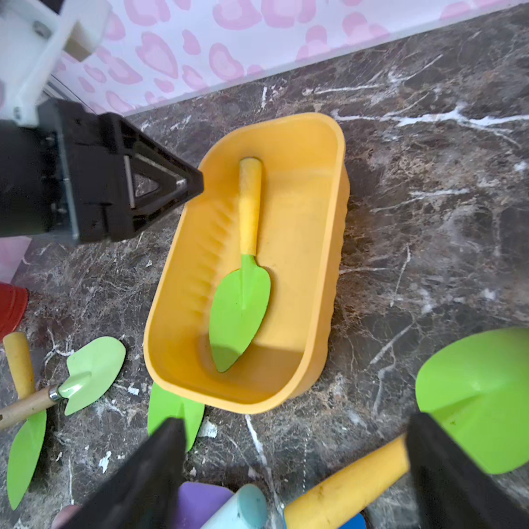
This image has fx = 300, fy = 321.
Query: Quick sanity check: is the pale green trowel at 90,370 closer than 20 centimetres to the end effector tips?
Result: Nope.
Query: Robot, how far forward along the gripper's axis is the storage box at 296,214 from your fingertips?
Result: In the gripper's forward direction, the gap from the tips to the storage box at 296,214 measures 24.5 centimetres.
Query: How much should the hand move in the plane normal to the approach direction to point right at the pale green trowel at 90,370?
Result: To line the gripper up with the pale green trowel at 90,370 in its own frame, it should move 25.0 centimetres left and 18.4 centimetres down.
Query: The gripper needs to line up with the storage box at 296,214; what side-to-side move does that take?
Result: The horizontal offset in the image from the tool tip to the storage box at 296,214 is 0.4 centimetres right.
